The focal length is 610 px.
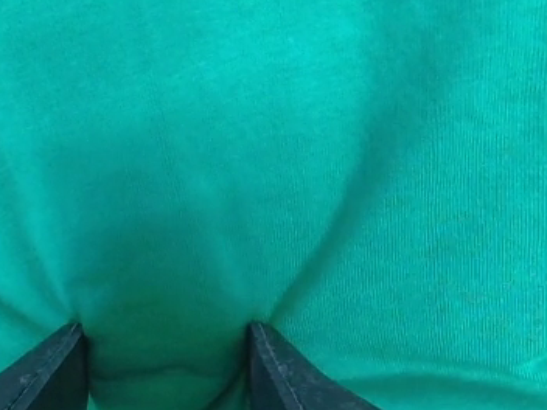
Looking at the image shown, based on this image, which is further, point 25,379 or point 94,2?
point 94,2

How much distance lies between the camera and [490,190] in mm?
148

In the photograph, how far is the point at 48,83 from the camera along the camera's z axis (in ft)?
0.467

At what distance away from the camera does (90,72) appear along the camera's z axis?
0.468 ft

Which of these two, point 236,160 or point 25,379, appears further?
point 236,160

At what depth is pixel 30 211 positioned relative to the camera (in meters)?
0.148

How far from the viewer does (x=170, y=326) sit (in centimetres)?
15.2

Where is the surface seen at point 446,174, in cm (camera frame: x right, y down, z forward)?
(3.9, -0.6, 14.7)

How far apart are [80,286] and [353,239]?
0.229 ft

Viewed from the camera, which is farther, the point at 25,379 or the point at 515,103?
the point at 515,103

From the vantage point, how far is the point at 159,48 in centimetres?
14.2

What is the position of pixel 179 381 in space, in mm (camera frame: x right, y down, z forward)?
(-25, 46, 155)

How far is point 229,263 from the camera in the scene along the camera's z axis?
151mm

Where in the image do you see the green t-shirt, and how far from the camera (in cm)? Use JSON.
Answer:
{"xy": [188, 89], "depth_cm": 14.4}

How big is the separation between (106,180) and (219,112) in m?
0.032

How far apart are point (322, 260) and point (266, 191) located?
0.022 m

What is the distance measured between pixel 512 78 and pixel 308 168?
48 mm

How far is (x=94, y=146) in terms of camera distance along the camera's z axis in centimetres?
14.6
